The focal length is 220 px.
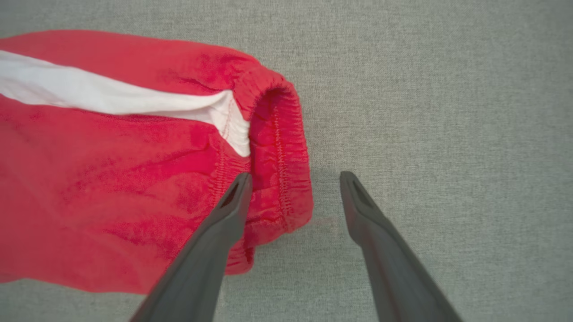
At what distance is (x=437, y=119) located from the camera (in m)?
0.151

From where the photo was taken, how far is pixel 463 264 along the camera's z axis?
0.481 ft

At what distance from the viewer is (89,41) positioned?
115 mm

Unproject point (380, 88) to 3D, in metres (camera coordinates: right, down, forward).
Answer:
(0.066, -0.050, 0.152)

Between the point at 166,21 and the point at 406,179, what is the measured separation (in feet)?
0.673

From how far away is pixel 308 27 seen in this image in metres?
0.156

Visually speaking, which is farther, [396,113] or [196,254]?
[396,113]

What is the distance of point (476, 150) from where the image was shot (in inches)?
5.89

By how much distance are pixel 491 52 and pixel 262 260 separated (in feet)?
0.730

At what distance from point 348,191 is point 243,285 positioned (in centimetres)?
10.5

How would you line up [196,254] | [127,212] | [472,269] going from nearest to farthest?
[196,254]
[127,212]
[472,269]

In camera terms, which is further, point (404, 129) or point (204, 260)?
point (404, 129)

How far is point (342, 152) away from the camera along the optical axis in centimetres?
14.9

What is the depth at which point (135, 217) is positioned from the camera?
4.80 inches

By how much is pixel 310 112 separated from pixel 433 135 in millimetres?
86

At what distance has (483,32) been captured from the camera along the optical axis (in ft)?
0.513

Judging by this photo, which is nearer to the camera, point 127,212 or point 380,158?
point 127,212

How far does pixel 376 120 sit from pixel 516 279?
15.2 cm

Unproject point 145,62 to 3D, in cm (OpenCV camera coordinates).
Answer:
(-6.9, -4.8, 10.7)

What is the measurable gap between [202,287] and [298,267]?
0.097 m

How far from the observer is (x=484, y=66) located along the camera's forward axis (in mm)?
154

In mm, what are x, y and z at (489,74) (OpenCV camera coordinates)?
(148, -63, 154)

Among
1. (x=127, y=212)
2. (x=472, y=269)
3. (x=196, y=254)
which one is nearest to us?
(x=196, y=254)
